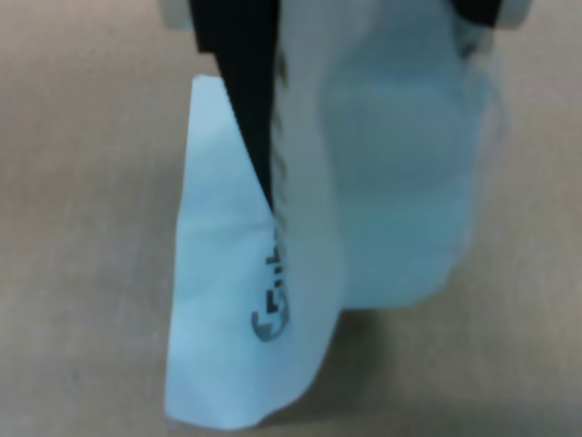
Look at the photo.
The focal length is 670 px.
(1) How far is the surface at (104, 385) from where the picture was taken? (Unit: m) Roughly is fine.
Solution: Approximately 0.11 m.
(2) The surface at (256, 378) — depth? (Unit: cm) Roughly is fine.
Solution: Looks like 11 cm.
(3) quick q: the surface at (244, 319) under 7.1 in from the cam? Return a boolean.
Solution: True
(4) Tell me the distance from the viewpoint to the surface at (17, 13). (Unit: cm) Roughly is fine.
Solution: Approximately 15 cm.
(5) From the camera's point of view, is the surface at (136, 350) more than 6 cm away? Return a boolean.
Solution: True
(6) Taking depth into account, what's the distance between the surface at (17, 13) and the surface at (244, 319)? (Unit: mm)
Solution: Roughly 91 mm in a straight line.
